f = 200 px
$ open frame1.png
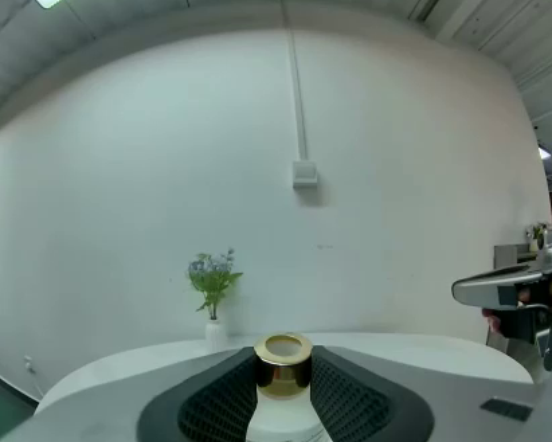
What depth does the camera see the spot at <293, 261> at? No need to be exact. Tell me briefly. I'd say 69 cm.
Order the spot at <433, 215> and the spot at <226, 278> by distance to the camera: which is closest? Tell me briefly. The spot at <226, 278> is closest.
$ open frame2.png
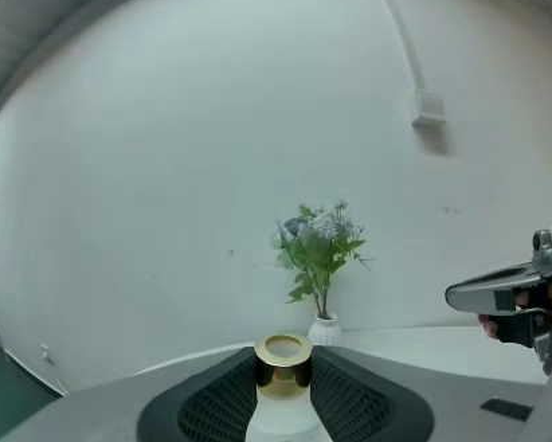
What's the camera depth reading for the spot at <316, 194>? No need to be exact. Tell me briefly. Somewhere near 47 cm.
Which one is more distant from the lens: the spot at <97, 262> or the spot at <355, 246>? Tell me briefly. The spot at <97, 262> is farther.
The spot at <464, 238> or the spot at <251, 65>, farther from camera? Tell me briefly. The spot at <251, 65> lies farther out.
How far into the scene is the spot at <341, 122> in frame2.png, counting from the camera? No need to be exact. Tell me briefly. Maybe 47 cm.
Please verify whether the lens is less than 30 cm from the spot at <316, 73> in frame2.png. No.
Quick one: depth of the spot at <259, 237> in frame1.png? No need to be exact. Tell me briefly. Roughly 70 cm from the viewpoint.
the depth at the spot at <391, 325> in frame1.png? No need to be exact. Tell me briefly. It's roughly 66 cm from the lens.
